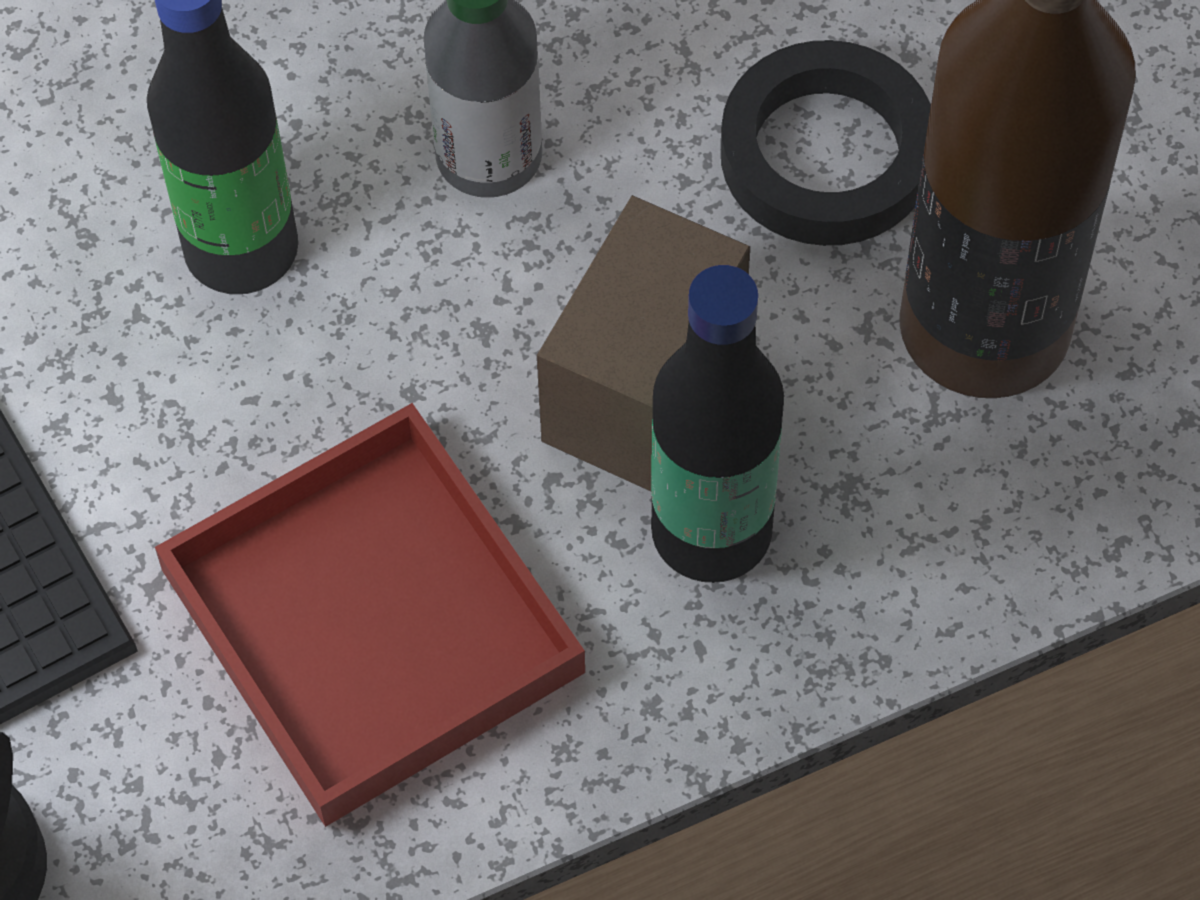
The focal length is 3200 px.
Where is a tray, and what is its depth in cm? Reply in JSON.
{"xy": [370, 612], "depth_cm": 156.0}
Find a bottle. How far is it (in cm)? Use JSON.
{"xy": [716, 436], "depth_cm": 143.8}
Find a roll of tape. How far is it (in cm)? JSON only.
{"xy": [824, 76], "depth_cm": 168.3}
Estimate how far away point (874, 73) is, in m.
1.675
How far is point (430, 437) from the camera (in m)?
1.576
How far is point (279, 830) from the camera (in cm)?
151.3
